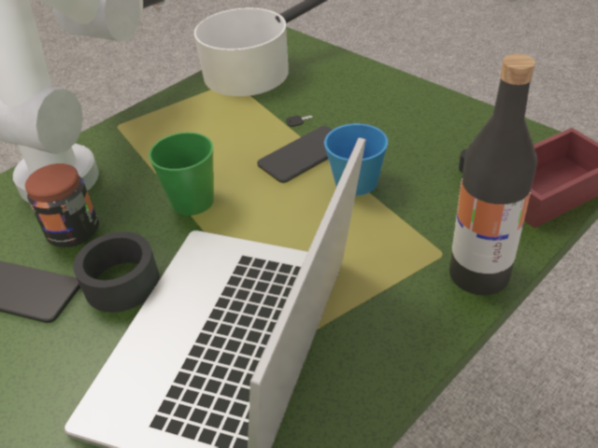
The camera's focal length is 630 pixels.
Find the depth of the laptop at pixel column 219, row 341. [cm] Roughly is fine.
75
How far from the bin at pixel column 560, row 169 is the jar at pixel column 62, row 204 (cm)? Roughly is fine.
72
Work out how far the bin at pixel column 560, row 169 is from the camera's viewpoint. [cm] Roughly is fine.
95
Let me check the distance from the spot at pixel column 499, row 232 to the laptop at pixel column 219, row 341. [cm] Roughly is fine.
35
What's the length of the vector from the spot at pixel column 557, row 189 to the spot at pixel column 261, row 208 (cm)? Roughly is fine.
41
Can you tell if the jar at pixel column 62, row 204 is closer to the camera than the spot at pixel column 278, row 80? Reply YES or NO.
YES.
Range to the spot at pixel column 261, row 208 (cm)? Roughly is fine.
94
